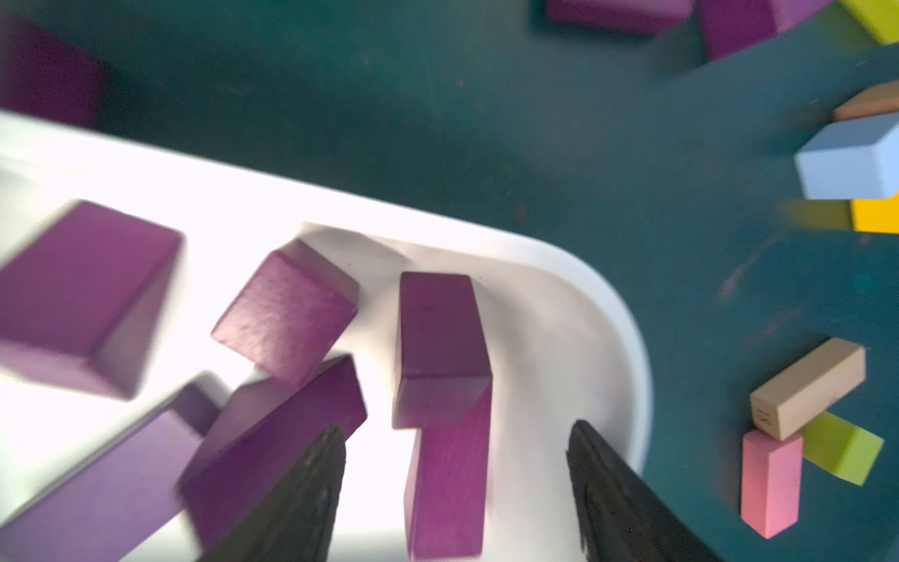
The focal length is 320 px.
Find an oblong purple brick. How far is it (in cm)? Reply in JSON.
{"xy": [273, 420], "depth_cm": 9.9}
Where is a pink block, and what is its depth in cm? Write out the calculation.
Location: (772, 459)
Edges: (770, 537), (773, 438)
Size in the image = √((773 − 770)² + (537 − 438)²) = 99 px
Actual size ≈ 6.2 cm
Depth = focal length × actual size / size in the image = 320 × 6.2 / 99 = 20.0 cm
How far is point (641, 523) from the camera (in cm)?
6.5
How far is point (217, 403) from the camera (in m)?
0.12
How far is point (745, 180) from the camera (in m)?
0.17
